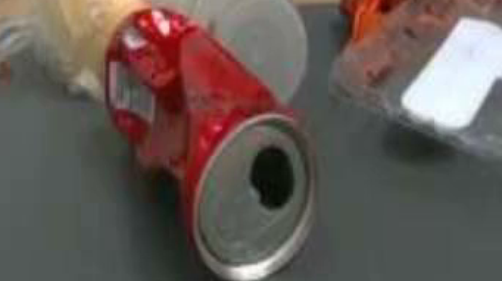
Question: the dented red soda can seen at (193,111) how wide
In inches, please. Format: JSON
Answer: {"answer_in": 2.0}

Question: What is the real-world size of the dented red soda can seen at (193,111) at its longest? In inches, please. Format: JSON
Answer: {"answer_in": 5.3}

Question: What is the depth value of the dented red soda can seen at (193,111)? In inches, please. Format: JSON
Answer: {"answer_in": 10.7}

